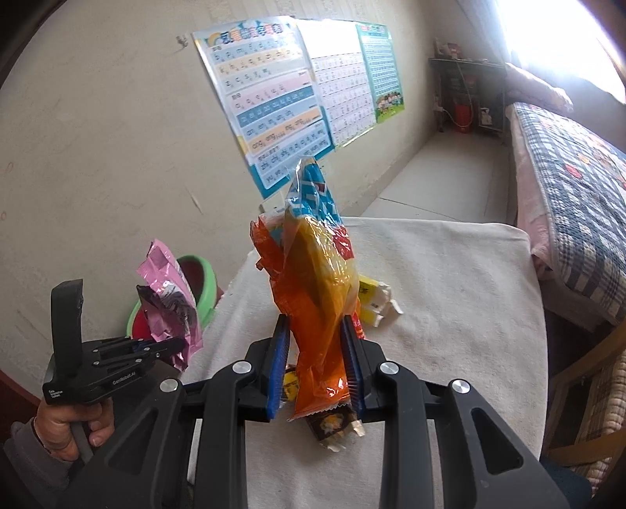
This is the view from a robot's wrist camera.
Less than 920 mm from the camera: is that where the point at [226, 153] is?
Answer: yes
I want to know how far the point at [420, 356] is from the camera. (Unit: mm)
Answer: Around 263 mm.
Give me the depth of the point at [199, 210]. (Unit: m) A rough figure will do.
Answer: Approximately 0.60 m.
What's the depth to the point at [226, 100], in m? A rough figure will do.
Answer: Estimated at 0.52 m.
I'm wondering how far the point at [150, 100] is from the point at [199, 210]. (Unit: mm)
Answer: Around 340 mm, point to point.
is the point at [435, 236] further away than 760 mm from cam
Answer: no
